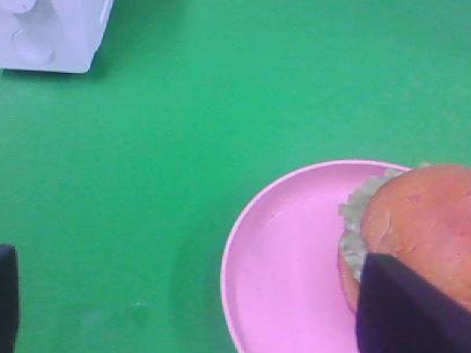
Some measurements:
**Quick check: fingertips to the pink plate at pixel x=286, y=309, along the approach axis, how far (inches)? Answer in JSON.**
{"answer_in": 8.7}

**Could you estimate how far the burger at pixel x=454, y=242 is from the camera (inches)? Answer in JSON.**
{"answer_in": 12.6}

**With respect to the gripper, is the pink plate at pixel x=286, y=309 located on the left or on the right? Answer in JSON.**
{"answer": "right"}

